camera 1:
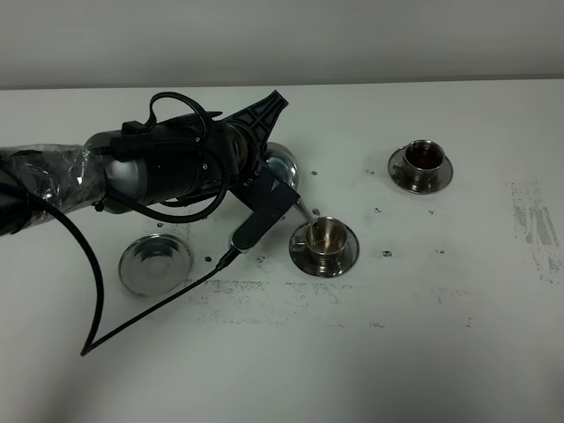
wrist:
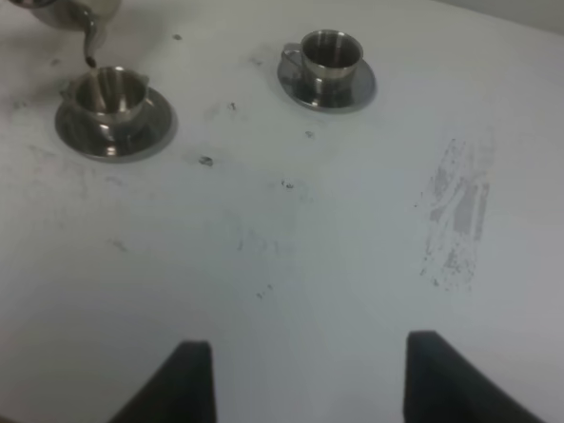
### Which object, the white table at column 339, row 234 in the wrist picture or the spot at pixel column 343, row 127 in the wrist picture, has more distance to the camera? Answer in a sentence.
As for the white table at column 339, row 234 in the wrist picture and the spot at pixel column 343, row 127 in the wrist picture, the farther away is the spot at pixel column 343, row 127 in the wrist picture.

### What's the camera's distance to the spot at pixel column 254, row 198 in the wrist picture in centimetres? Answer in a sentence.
Along the camera's viewing axis, the spot at pixel column 254, row 198 in the wrist picture is 45.9 centimeters out.

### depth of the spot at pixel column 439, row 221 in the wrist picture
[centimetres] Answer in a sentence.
Seen from the camera, the spot at pixel column 439, row 221 in the wrist picture lies at a depth of 46.4 centimeters.

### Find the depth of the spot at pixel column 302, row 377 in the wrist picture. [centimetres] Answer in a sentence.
The depth of the spot at pixel column 302, row 377 in the wrist picture is 37.1 centimeters.

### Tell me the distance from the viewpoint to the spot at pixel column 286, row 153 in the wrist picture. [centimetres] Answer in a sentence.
Along the camera's viewing axis, the spot at pixel column 286, row 153 in the wrist picture is 49.4 centimeters out.

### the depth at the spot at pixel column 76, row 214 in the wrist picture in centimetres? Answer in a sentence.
The spot at pixel column 76, row 214 in the wrist picture sits 43.1 centimeters from the camera.

